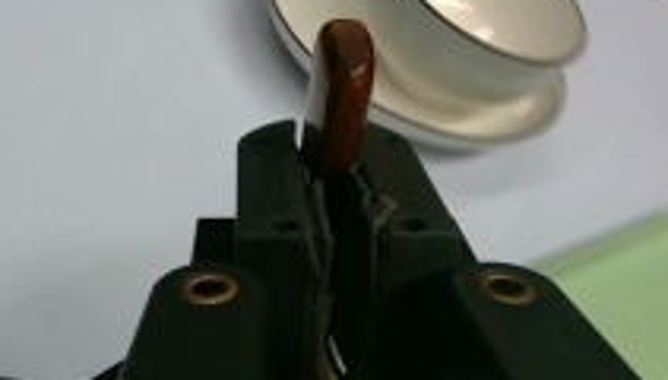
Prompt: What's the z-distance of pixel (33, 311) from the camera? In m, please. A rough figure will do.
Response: 0.22 metres.

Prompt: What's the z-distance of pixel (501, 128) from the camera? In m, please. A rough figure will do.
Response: 0.35 metres.

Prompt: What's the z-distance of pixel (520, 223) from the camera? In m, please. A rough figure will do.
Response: 0.36 metres.

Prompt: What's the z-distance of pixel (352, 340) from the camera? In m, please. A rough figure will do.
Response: 0.09 metres.

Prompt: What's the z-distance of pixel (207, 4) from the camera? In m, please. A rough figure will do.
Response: 0.36 metres.

